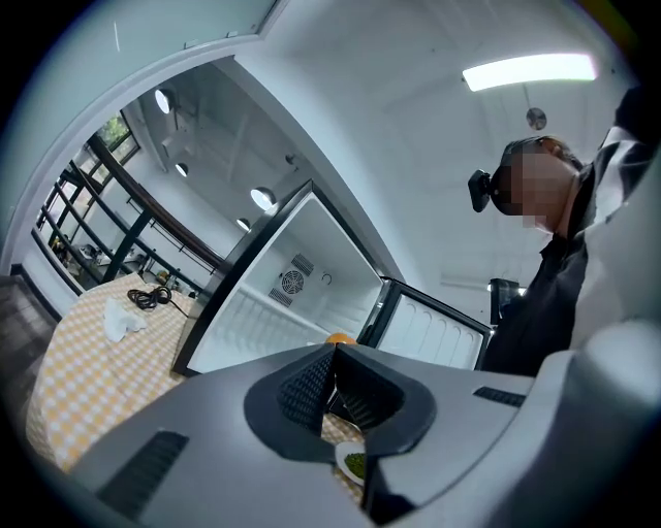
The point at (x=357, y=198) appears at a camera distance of one hundred fifty centimetres.
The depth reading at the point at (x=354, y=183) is one hundred forty-eight centimetres.
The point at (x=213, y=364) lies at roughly twenty-four centimetres from the camera.
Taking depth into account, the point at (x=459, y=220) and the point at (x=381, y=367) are three hundred thirty-eight centimetres apart.
